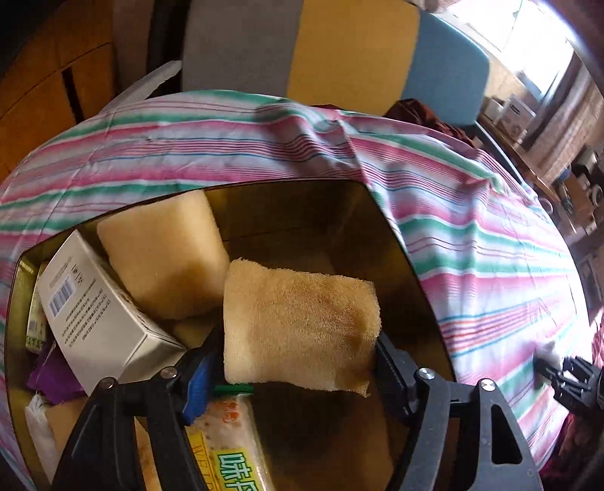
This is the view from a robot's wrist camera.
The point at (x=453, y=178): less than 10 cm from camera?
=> no
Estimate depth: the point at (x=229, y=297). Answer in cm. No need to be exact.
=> 9
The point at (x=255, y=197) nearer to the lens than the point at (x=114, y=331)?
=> no
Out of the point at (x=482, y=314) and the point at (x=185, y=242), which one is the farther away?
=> point at (x=482, y=314)
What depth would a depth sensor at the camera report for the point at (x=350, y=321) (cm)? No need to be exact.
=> 10
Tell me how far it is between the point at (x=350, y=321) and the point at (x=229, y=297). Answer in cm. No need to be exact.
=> 5
